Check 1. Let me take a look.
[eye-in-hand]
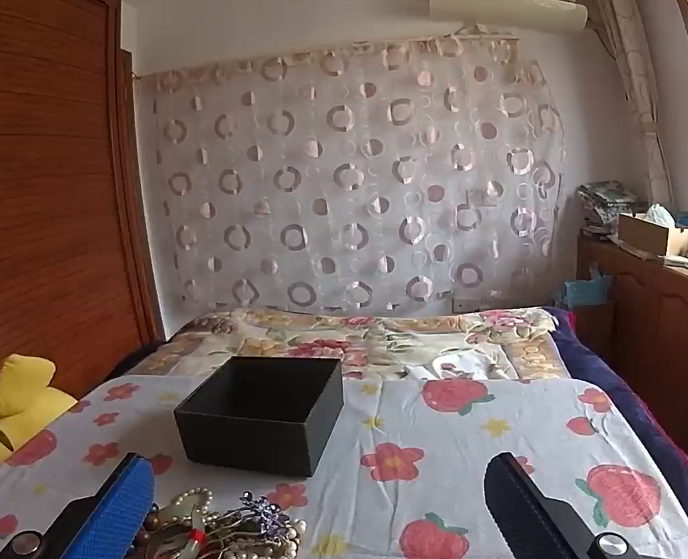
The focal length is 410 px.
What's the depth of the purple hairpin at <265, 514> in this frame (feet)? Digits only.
0.8
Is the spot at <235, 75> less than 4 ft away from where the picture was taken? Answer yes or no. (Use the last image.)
no
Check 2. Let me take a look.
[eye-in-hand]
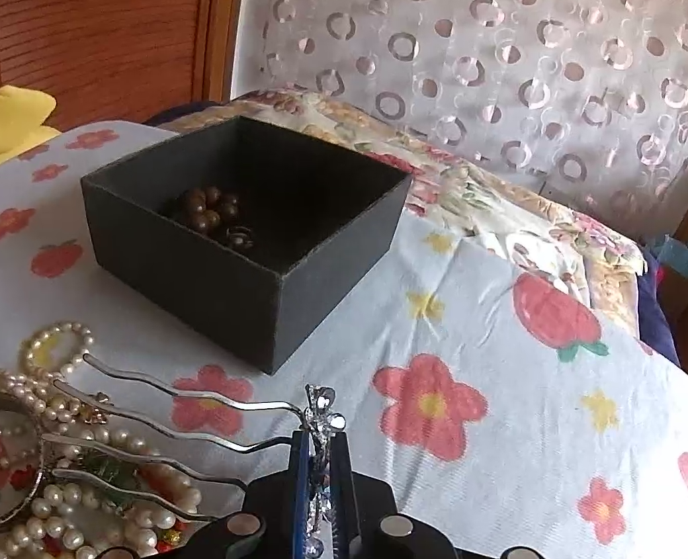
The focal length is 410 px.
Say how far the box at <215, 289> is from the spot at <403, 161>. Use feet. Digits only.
3.4
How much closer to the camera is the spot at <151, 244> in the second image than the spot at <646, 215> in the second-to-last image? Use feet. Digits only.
4.1
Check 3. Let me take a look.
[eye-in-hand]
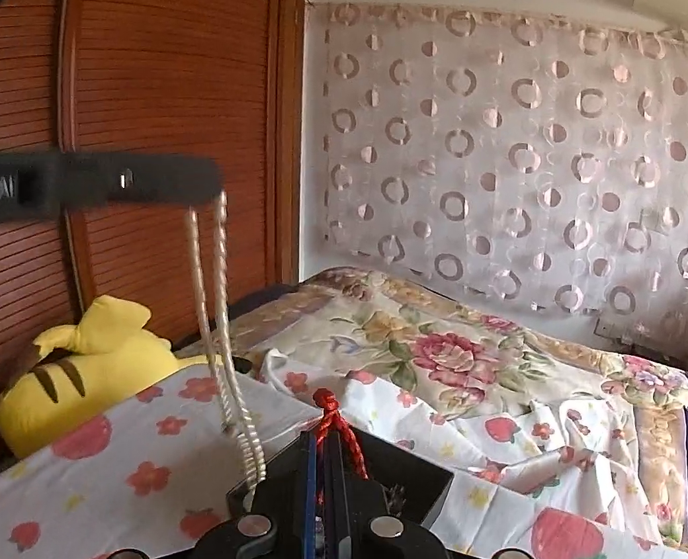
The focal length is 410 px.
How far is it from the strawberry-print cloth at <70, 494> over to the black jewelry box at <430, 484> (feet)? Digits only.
1.1
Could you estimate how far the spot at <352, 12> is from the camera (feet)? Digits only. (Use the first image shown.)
6.3
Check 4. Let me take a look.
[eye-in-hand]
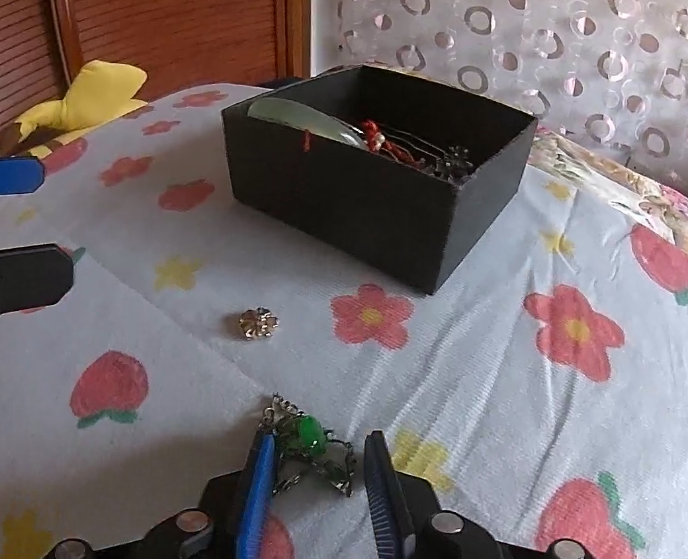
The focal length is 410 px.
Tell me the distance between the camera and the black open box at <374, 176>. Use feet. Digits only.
0.5
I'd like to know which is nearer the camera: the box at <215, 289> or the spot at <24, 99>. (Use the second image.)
box at <215, 289>
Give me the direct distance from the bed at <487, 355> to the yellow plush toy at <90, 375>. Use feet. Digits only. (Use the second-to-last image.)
3.3
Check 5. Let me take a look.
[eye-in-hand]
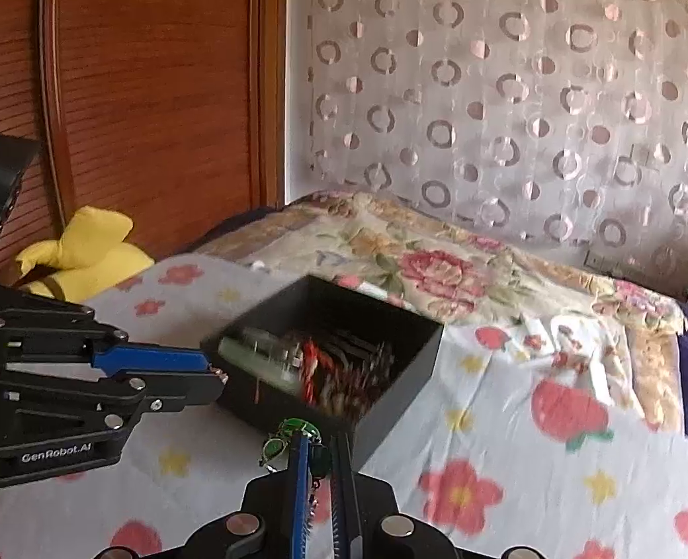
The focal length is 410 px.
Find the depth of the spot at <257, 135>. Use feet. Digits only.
4.2
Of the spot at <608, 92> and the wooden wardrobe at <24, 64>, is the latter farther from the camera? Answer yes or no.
no
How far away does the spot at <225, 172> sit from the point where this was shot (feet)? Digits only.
4.0
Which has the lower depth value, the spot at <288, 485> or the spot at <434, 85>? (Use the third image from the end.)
spot at <288, 485>
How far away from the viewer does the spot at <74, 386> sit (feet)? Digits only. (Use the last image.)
0.4
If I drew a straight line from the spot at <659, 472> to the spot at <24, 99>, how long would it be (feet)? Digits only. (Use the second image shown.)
2.7
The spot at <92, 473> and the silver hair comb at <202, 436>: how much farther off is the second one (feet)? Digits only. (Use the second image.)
0.1
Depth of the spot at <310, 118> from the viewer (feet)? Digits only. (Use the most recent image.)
7.2
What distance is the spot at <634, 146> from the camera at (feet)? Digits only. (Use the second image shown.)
4.9
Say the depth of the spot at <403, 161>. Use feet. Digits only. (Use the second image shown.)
3.7
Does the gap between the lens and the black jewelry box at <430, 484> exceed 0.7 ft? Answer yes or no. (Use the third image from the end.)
yes
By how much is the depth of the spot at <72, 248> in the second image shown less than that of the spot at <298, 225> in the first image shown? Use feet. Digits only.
6.5
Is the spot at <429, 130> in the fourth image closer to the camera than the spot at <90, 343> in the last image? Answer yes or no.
no
